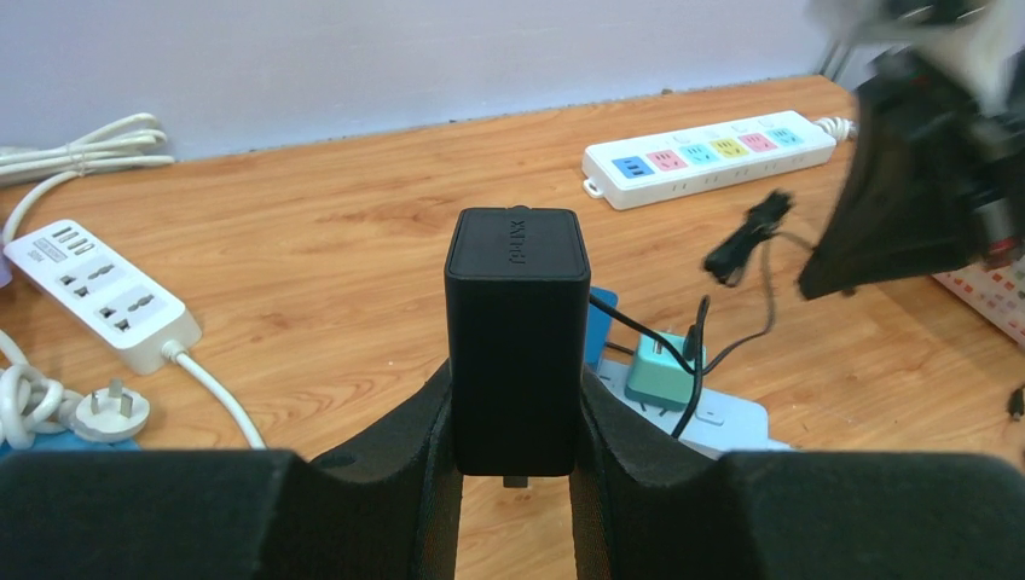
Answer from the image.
### For grasp planning, which is the physically smaller object: the white socket strip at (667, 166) or the plug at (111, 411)?
plug

### Moving the plug toward the white socket strip: is that a move to the left or to the right in this view?
right

### To reach the blue socket block at (631, 166), which is stationary, would the plug move closer to the camera or farther from the camera?
farther

### The plug stays where it is. Does the blue socket block at (631, 166) need to be moved left or right to reach it?
left

### Vertically in the image, from the white socket strip to the plug: up or down?
down

### Is the white socket strip closer to the camera than the plug? Answer closer if so, farther if not.
farther

### To put the plug at the blue socket block at (631, 166), which way in the frame must it move? Answer with up or down.
up

